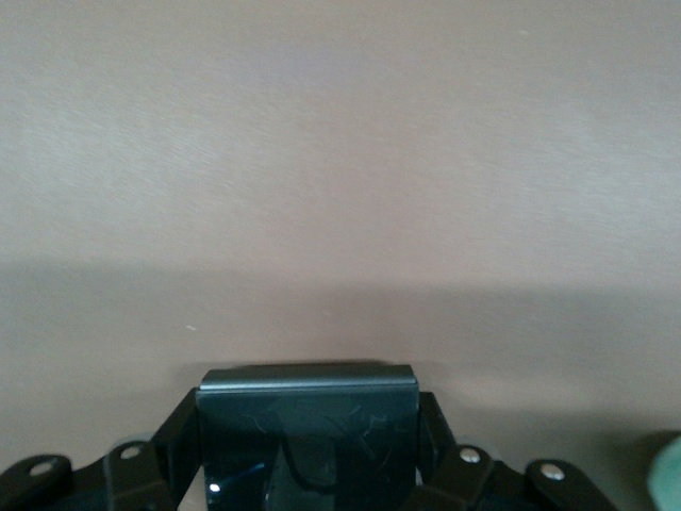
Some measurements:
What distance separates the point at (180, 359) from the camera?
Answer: 0.157 m
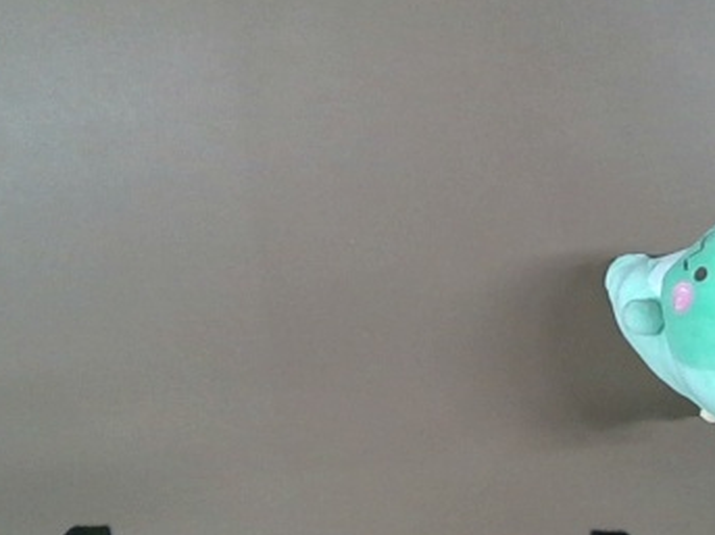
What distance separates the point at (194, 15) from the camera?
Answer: 0.579 m
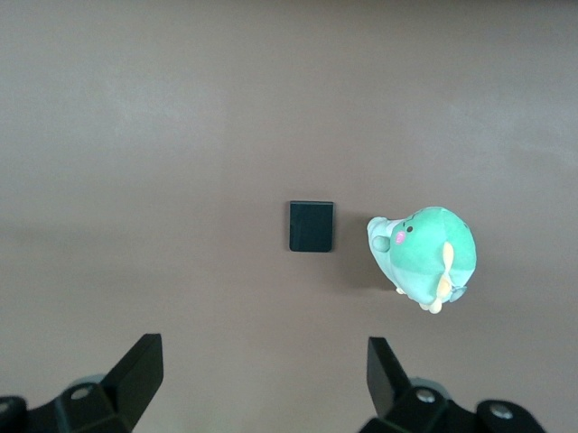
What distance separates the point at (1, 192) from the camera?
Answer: 0.595 m
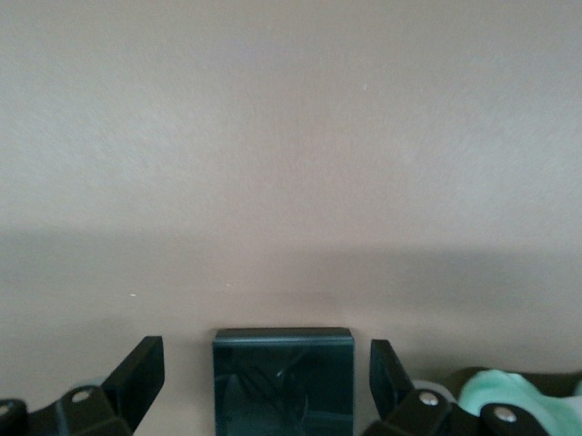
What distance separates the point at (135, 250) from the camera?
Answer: 0.187 m
